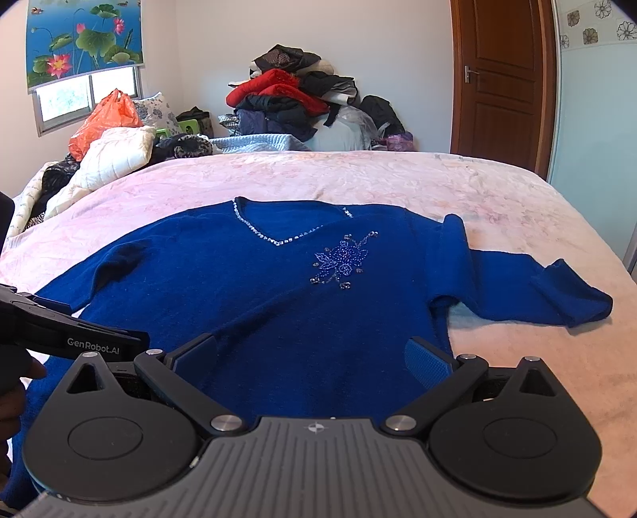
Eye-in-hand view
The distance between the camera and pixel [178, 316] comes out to 0.290 m.
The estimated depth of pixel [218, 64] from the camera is 2.283 m.
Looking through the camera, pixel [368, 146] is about 1.976 m away.
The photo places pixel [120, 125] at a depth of 0.976 m.
